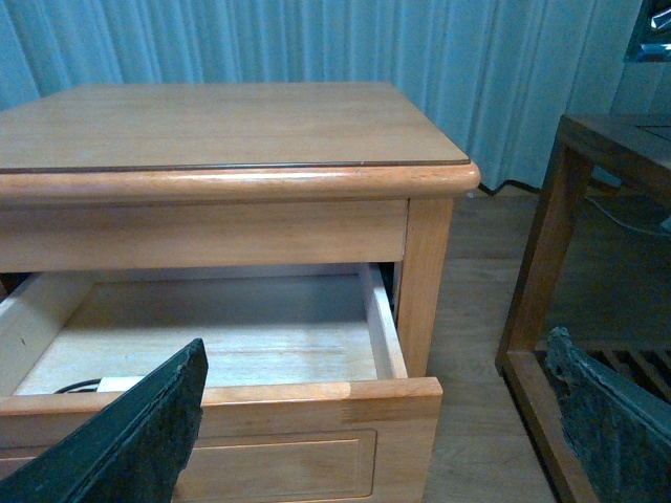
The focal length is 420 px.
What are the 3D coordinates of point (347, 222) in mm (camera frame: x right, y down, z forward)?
(9, -28, 343)

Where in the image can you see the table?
(211, 126)

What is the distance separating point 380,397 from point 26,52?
1442 millimetres

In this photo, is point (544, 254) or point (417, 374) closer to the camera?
point (417, 374)

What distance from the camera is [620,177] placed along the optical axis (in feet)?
1.507

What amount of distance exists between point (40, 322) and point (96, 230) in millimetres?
165

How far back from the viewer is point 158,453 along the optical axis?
80mm

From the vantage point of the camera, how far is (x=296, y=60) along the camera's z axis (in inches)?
51.07

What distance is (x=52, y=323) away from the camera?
44.3 cm

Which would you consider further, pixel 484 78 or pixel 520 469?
pixel 484 78

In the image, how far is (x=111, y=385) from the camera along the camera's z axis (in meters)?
0.375

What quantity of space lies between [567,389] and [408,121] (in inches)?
15.43

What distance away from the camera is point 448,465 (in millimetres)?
637

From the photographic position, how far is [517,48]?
54.49 inches

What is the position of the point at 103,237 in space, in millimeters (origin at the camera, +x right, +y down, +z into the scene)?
(-189, -16, 336)

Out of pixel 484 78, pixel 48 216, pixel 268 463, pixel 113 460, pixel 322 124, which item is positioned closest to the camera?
pixel 113 460

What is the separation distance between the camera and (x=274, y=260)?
0.359 meters

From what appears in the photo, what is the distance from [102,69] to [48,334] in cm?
107.9
